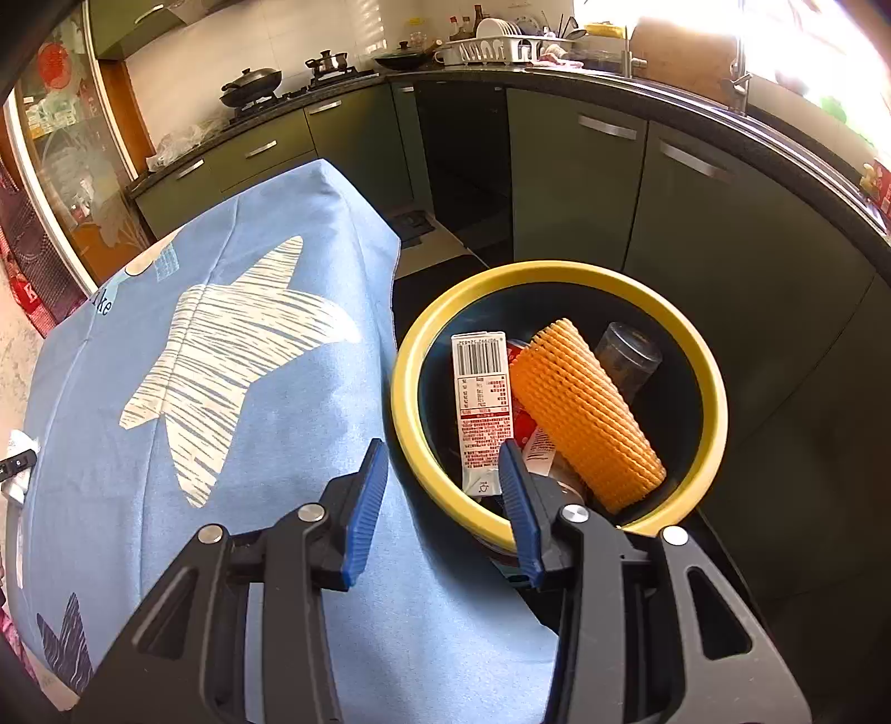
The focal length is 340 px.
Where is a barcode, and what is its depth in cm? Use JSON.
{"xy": [479, 356], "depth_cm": 23.4}
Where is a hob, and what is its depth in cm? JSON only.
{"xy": [295, 94], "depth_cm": 110.8}
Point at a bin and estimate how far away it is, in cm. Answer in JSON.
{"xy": [718, 390], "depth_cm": 17.6}
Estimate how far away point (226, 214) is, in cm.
33.5
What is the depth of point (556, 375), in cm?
23.3
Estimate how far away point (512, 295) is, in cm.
28.6
